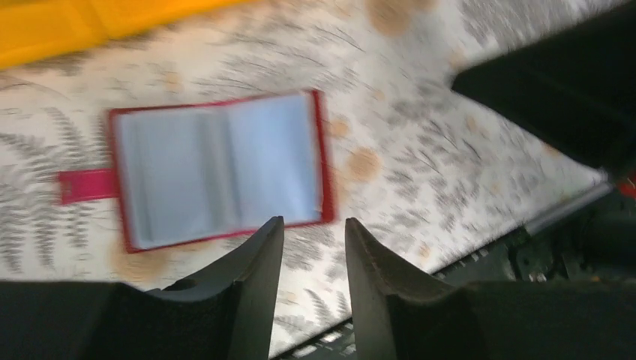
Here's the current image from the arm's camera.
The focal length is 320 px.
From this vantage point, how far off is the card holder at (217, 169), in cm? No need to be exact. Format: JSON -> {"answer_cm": 24}
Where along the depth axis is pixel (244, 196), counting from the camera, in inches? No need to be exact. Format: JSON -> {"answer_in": 9}
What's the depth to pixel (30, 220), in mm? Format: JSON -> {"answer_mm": 215}
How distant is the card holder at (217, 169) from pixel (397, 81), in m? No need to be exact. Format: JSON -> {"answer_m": 0.18}
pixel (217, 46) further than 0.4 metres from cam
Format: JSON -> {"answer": false}
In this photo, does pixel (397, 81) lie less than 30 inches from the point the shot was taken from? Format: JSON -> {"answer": true}
